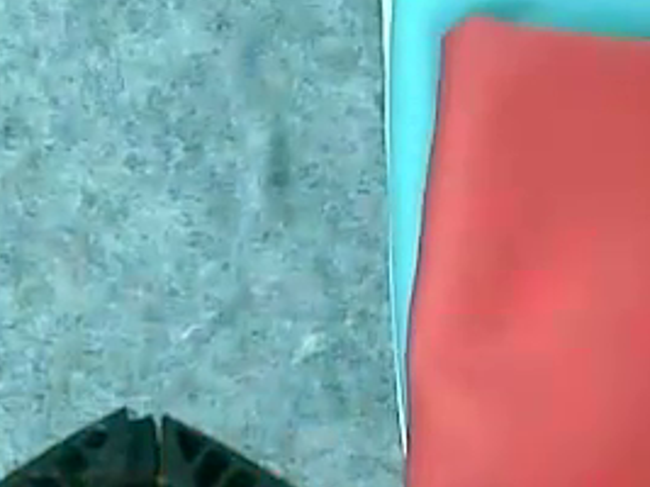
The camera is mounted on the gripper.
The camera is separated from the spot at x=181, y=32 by 23.9 cm.
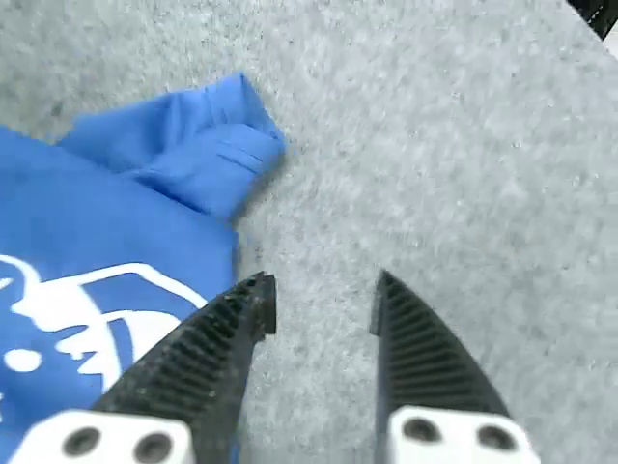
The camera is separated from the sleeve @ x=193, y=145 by 22.4 cm.
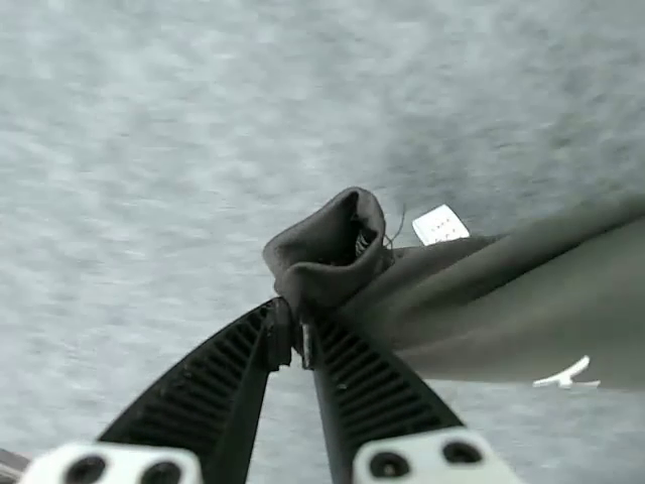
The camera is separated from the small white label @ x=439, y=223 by 18.5 cm.
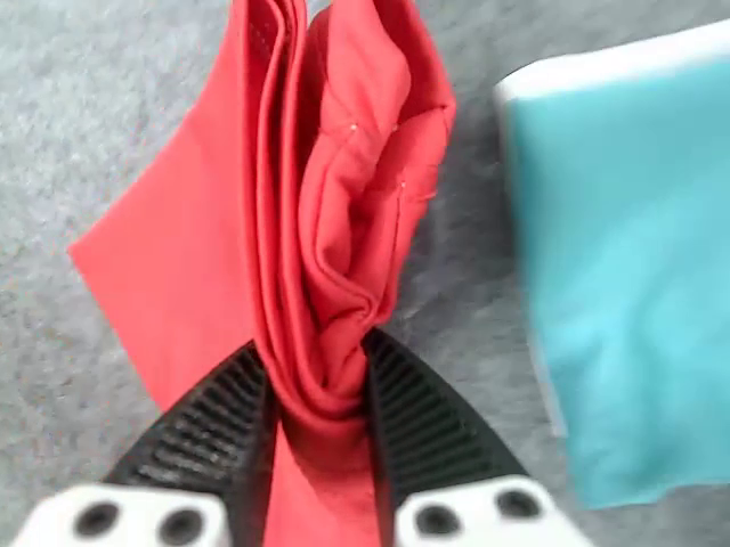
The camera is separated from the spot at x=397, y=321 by 21.3 cm.
